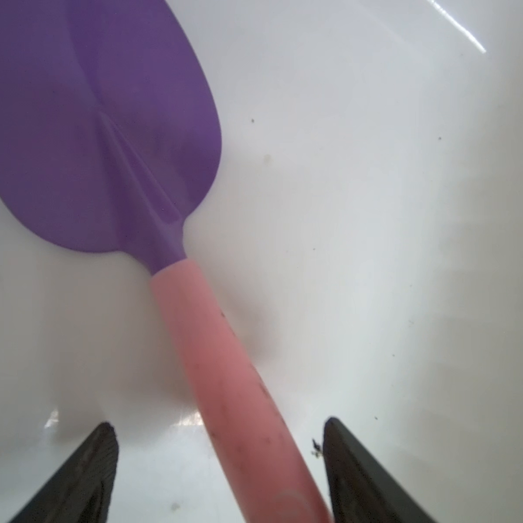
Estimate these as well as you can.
Prompt: Straight-line distance, gripper fingertips to the purple blade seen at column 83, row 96? No need to be exact.
Response: 11 cm

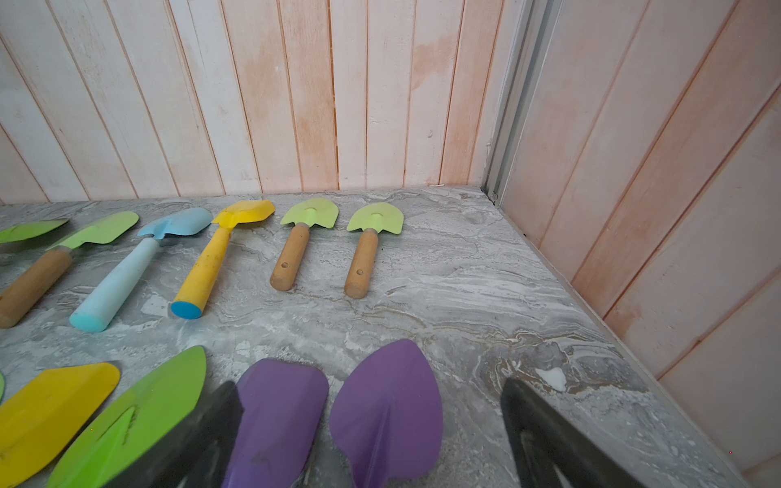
Prompt: Straight-line distance, gripper fingertips to the yellow shovel seen at column 248, row 210? No need to be exact.
Response: 32 cm

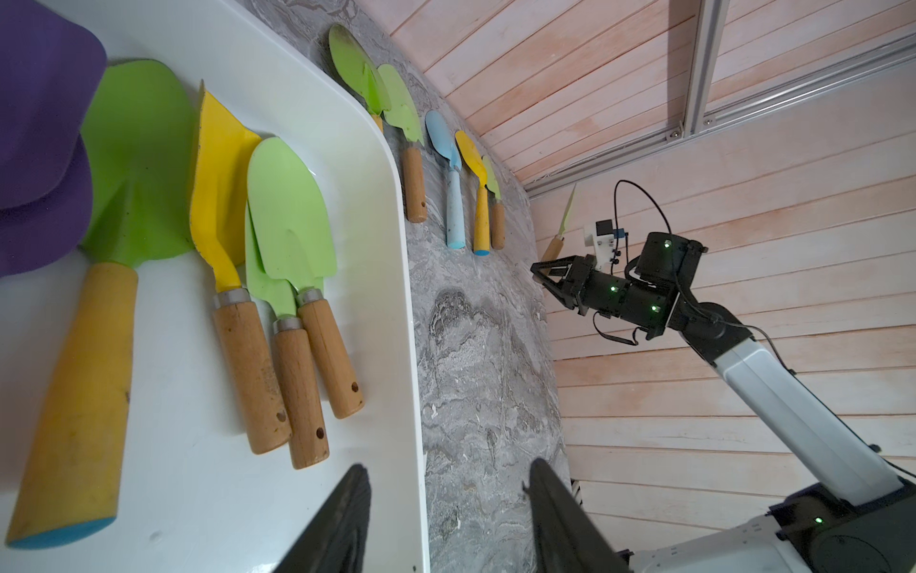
Prompt: Straight-line distance, gripper fingertips to the shovel seen at column 291, row 221? No need to be exact.
Response: 19 cm

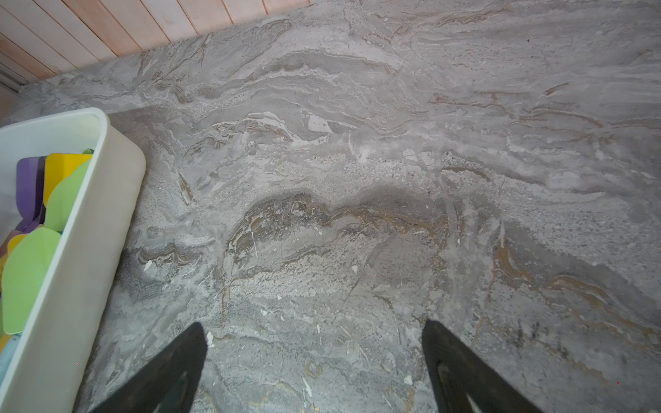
Prompt: Straight-line distance, gripper fingertips to the white storage box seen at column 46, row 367? No need to be exact.
Response: 27 cm

